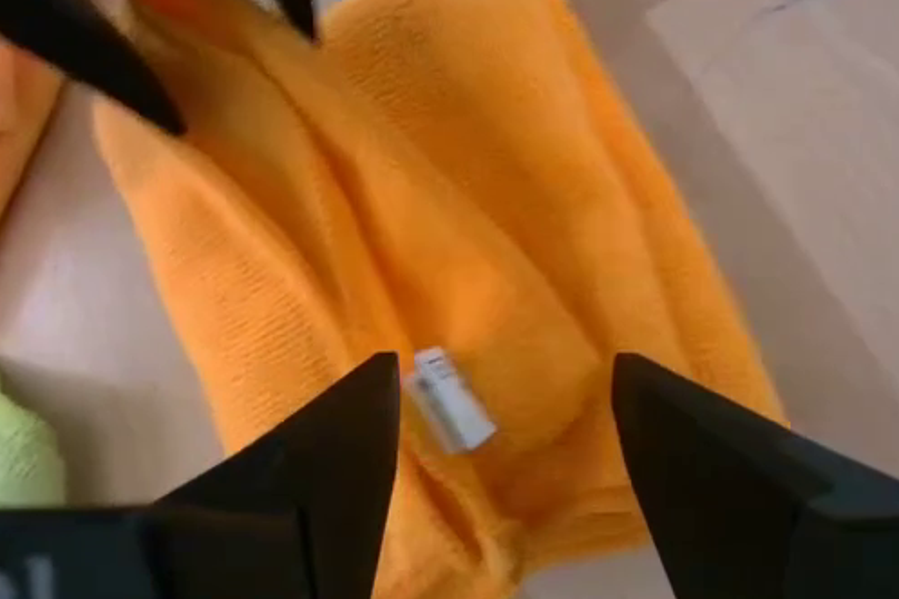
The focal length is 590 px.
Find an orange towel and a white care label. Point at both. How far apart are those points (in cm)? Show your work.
Orange towel: pixel (407, 199), depth ≈ 12.7 cm
White care label: pixel (447, 402), depth ≈ 12.1 cm
Difference in the image plane ≈ 4.3 cm
Depth difference = 12.7 − 12.1 = 0.6 cm
Total distance = √(difference in the image plane² + depth difference²) = √(4.3² + 0.6²) = 4.3 cm
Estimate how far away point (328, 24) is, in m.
0.146
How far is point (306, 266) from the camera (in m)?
0.133
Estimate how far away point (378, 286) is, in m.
0.130
